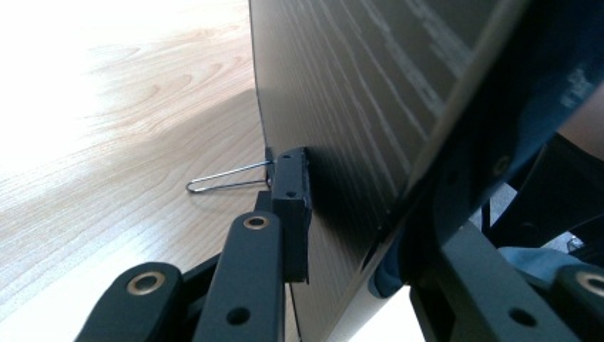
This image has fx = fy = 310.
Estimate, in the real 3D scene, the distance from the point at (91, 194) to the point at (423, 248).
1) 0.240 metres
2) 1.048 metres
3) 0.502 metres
1)
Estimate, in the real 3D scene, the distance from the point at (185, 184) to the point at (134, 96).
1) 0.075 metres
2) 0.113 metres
2)
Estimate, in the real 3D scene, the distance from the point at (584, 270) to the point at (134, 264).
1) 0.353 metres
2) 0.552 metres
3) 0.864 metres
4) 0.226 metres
4)
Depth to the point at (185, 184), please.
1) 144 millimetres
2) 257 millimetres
2)
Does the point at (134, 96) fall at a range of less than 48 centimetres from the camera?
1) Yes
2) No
1)
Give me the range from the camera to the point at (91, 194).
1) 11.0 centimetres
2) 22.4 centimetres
2)
